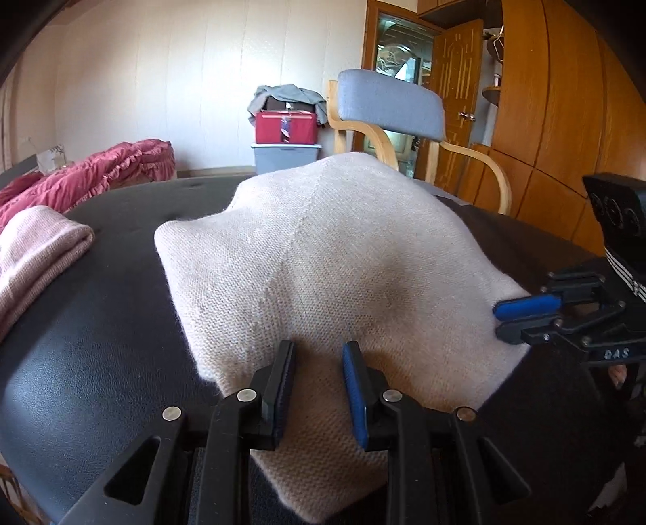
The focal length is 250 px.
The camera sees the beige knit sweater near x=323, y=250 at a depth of 15.7 centimeters.
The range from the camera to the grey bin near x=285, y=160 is 190.5 centimeters.
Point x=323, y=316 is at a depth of 13.1 centimeters.
